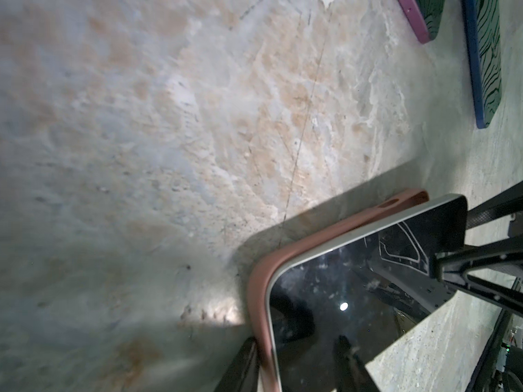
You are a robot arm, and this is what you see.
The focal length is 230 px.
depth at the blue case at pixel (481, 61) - 0.222 meters
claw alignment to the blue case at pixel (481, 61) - right by 0.182 meters, up by 0.110 meters
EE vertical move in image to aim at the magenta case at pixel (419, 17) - up
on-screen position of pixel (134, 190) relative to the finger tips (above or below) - above
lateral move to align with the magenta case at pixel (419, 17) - right by 0.082 meters
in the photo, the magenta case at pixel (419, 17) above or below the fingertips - above
